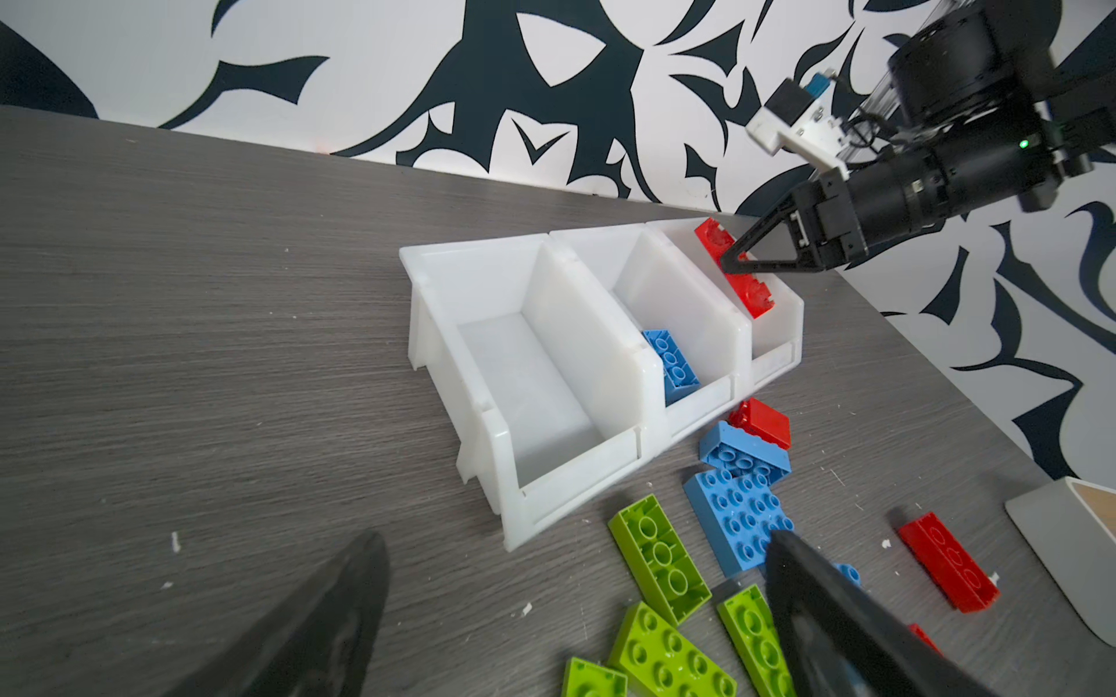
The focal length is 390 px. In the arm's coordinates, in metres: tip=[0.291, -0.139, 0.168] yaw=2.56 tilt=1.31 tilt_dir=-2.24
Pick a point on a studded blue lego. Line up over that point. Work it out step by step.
Studded blue lego: pixel (738, 509)
Where the gripper would land: (468, 679)
Gap right in the image ≈ 0.178 m
Gap up in the image ≈ 0.095 m
Image right, in the arm's axes = (cos(yaw), sin(yaw)) = (cos(2.56), sin(2.56)) = (-0.836, 0.549)
Image up, in the arm's axes = (-sin(yaw), cos(yaw)) = (-0.549, -0.836)
Move = gap right × image right + gap up × image up = 0.178 × (-0.836, 0.549) + 0.095 × (-0.549, -0.836) = (-0.201, 0.018) m
Goal = tip + move = (0.291, -0.139) + (-0.201, 0.018) = (0.090, -0.121) m
Distance to move = √((-0.201)² + 0.018²) = 0.202 m
Lined up to begin with (within 0.02 m)? 0.202 ≥ 0.02, so no
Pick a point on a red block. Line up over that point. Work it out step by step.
Red block: pixel (959, 577)
Where the gripper would land: (468, 679)
Gap right in the image ≈ 0.375 m
Gap up in the image ≈ 0.067 m
Image right, in the arm's axes = (cos(yaw), sin(yaw)) = (cos(2.56), sin(2.56)) = (-0.836, 0.549)
Image up, in the arm's axes = (-sin(yaw), cos(yaw)) = (-0.549, -0.836)
Move = gap right × image right + gap up × image up = 0.375 × (-0.836, 0.549) + 0.067 × (-0.549, -0.836) = (-0.350, 0.150) m
Goal = tip + move = (0.291, -0.139) + (-0.350, 0.150) = (-0.059, 0.011) m
Distance to move = √((-0.350)² + 0.150²) = 0.381 m
Lined up to begin with (within 0.02 m)? 0.381 ≥ 0.02, so no
